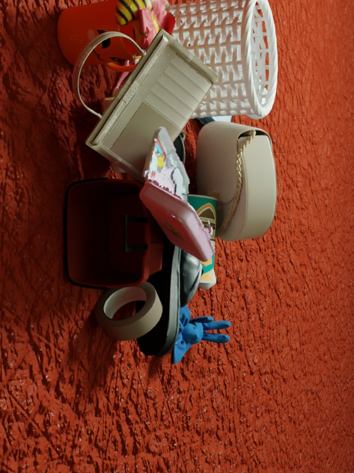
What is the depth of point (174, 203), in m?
0.76
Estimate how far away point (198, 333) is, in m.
1.07
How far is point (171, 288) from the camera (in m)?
0.91
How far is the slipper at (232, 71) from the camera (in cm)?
117.9
